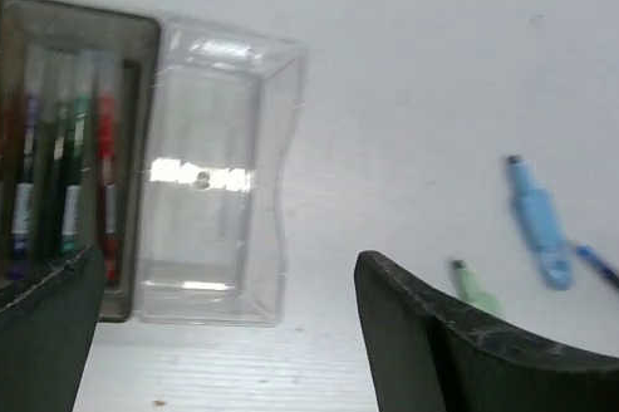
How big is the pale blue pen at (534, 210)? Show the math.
Physical size ≈ 11.8 cm
Edge pixels: (512, 155), (566, 290)
Apparent size = √((566 − 512)² + (290 − 155)²) = 145 px
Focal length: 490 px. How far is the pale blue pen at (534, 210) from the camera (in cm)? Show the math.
Distance = focal length × physical size ÷ apparent size = 490 × 11.8 ÷ 145 = 39.9 cm
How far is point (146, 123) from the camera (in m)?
0.270
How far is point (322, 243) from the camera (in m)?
0.349
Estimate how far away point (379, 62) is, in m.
0.359
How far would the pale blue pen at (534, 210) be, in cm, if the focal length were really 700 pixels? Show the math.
Distance = focal length × physical size ÷ apparent size = 700 × 11.8 ÷ 145 = 57.0 cm
